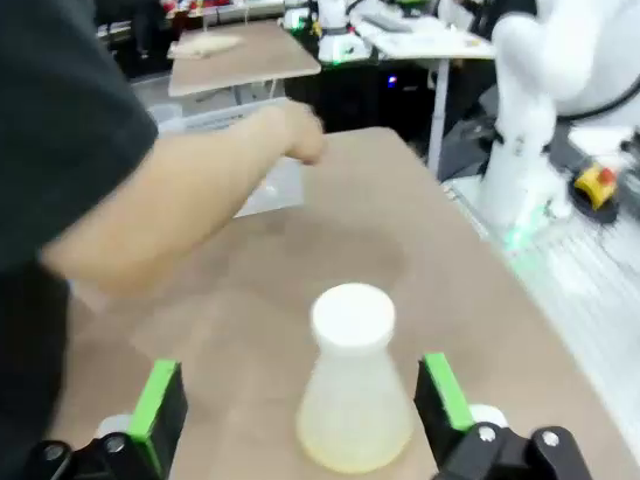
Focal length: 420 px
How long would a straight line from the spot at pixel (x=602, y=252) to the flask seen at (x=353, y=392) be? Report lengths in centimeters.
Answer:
71.5 cm.
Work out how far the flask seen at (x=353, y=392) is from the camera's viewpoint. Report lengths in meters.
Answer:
0.277 m.
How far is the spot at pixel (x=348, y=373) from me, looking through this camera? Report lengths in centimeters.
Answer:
26.6 cm.
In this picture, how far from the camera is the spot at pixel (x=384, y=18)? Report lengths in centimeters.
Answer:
221.7 cm.
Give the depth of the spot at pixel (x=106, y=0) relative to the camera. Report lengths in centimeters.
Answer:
370.1 cm.
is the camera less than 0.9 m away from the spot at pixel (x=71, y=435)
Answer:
Yep.
